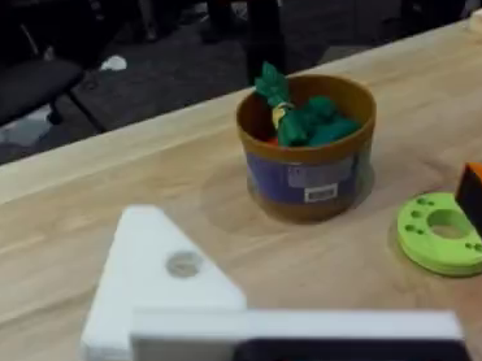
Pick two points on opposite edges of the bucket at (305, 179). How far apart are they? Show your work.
Actual size ≈ 11.7 cm
Edge pixels: (244, 148), (369, 148)
Size in pixels = 369 - 244 = 125 px
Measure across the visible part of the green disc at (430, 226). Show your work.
Actual size ≈ 8.3 cm
Edge pixels: (412, 199), (463, 276)
Size in pixels = sqrt((463 - 412)^2 + (276 - 199)^2) = 92 px
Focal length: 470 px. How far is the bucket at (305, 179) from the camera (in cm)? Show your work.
Distance from the camera = focal length * actual size / size in pixels = 470 * 11.7 / 125 = 44.0 cm
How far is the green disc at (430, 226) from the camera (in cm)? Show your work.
Distance from the camera = focal length * actual size / size in pixels = 470 * 8.3 / 92 = 42.4 cm
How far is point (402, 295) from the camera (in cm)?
39.5
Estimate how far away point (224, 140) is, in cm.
61.7
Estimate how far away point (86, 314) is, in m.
0.421
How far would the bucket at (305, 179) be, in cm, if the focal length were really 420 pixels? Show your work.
Distance from the camera = focal length * actual size / size in pixels = 420 * 11.7 / 125 = 39.3 cm
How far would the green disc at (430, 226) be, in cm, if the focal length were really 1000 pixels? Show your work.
Distance from the camera = focal length * actual size / size in pixels = 1000 * 8.3 / 92 = 90.2 cm
